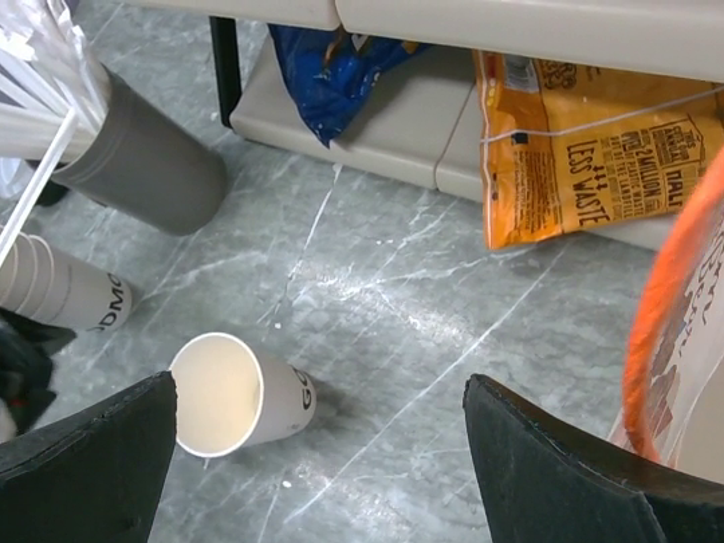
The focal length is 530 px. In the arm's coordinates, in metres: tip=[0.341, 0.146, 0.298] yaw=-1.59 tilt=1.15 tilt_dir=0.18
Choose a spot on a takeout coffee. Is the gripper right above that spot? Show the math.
Takeout coffee: at (236, 392)
Where the gripper would land: (490, 422)
Gap right in the image: about -0.179 m
Gap up in the image: about 0.024 m
Image right, in the arm's axes = (cos(yaw), sin(yaw)) = (cos(-1.59), sin(-1.59)) = (-0.019, -1.000)
Image up, in the arm's axes = (-sin(yaw), cos(yaw)) = (1.000, -0.019)
Move = gap right * image right + gap up * image up = -0.179 * (-0.019, -1.000) + 0.024 * (1.000, -0.019) = (0.027, 0.179) m
Target = tip + move = (0.341, 0.146) + (0.027, 0.179) = (0.368, 0.325) m
Distance to move = sqrt(0.027^2 + 0.179^2) = 0.181 m
Lined up (within 0.02 m)? 0.181 >= 0.02, so no
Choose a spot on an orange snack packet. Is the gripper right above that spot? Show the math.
Orange snack packet: at (585, 128)
Where the gripper would land: (490, 422)
Gap right in the image: about 0.085 m
Gap up in the image: about 0.193 m
Image right, in the arm's axes = (cos(yaw), sin(yaw)) = (cos(-1.59), sin(-1.59)) = (-0.019, -1.000)
Image up, in the arm's axes = (-sin(yaw), cos(yaw)) = (1.000, -0.019)
Move = gap right * image right + gap up * image up = 0.085 * (-0.019, -1.000) + 0.193 * (1.000, -0.019) = (0.191, -0.089) m
Target = tip + move = (0.341, 0.146) + (0.191, -0.089) = (0.532, 0.057) m
Distance to move = sqrt(0.191^2 + (-0.089)^2) = 0.211 m
Lined up (within 0.02 m)? 0.211 >= 0.02, so no
